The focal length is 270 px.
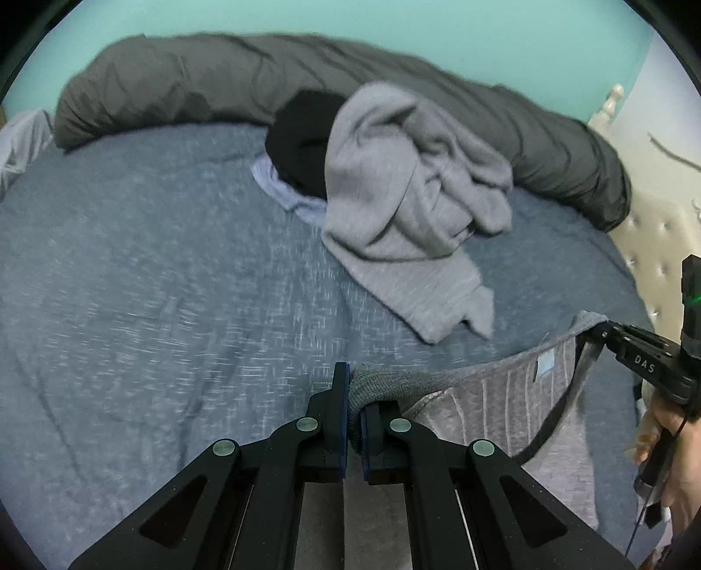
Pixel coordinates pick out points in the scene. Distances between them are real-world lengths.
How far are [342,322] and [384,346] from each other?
4.9 cm

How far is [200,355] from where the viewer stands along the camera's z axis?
0.727 feet

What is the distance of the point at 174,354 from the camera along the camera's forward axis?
0.702 ft

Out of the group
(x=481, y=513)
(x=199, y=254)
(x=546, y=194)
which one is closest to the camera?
(x=481, y=513)

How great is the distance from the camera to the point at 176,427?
0.182 metres

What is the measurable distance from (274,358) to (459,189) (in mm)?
329

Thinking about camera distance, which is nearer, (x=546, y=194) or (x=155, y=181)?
(x=155, y=181)

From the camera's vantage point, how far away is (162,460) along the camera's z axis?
0.162 m

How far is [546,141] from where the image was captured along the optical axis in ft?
1.503

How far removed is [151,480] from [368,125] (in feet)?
1.411

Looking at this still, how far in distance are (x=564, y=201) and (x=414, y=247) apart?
0.635 m

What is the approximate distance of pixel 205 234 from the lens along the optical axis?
28.7cm

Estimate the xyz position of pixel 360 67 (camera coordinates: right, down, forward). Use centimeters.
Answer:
(2.1, -47.5, 40.6)

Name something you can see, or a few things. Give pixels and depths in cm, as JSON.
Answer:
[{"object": "blue-grey heathered bedspread", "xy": [175, 280], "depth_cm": 24.8}, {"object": "pale lilac cloth", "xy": [285, 188], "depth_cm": 34.2}, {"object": "black cloth", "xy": [302, 145], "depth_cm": 32.7}]

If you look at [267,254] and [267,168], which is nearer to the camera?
[267,254]

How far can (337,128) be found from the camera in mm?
286

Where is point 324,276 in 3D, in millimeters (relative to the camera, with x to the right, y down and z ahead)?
(-29, -26, 301)

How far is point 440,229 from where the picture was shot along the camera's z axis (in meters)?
0.310
